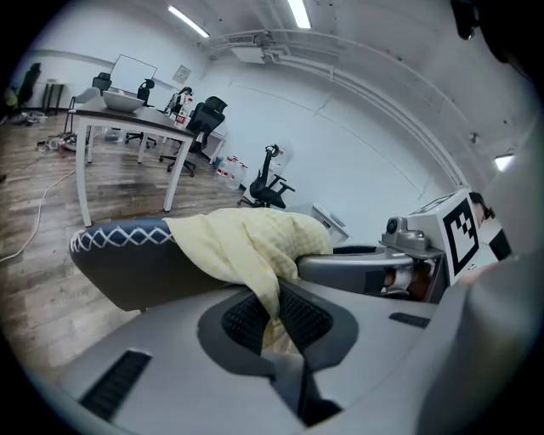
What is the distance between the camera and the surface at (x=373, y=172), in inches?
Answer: about 70.6 inches
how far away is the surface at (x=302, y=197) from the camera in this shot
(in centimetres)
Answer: about 229.7 centimetres
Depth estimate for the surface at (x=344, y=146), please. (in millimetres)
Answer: about 1898 millimetres
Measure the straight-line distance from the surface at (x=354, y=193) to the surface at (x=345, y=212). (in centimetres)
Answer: about 37.5 centimetres
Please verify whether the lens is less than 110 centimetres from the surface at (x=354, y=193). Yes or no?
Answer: no
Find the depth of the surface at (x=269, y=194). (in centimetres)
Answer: about 176.5 centimetres
